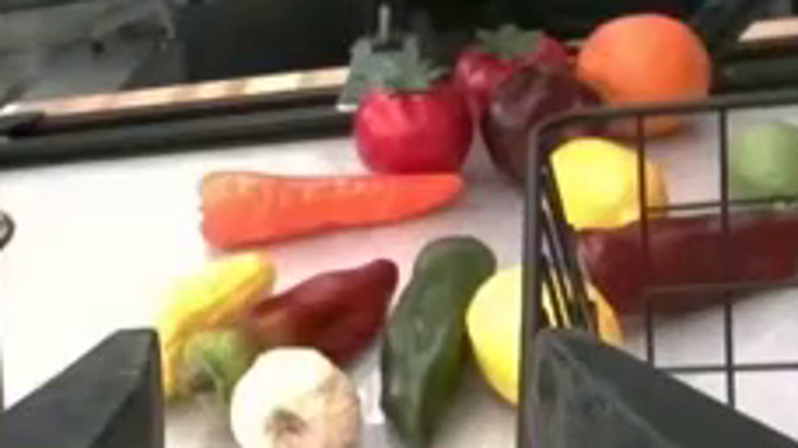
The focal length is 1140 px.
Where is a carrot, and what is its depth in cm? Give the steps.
Location: (257, 208)
Endpoints: (204, 210), (439, 210)
Size in pixels = 439 - 204 = 235 px
True size ≈ 12.6 cm
Distance from the camera = focal length * true size / size in pixels = 1140 * 12.6 / 235 = 61.1 cm
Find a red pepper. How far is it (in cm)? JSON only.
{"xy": [715, 260], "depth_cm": 48.2}
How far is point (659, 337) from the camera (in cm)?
46.9
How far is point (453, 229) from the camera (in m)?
0.601
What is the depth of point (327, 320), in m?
0.489
